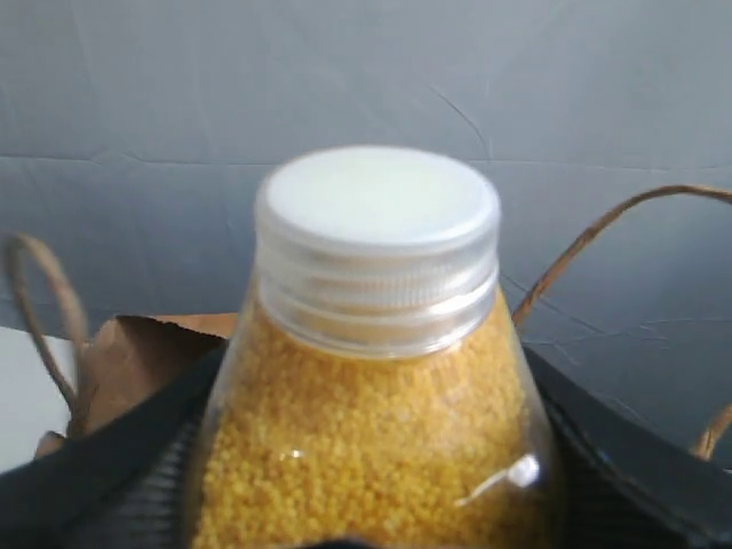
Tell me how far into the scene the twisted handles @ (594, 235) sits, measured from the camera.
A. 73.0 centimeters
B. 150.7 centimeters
A
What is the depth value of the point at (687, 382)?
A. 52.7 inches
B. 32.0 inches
B
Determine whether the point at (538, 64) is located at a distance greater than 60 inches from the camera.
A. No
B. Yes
A
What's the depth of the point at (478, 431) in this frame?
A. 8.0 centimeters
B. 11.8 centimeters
A
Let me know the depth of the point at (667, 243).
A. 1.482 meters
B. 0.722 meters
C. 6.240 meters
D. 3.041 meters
B
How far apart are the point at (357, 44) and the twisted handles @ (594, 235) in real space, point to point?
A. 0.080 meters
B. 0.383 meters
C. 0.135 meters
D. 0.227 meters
B
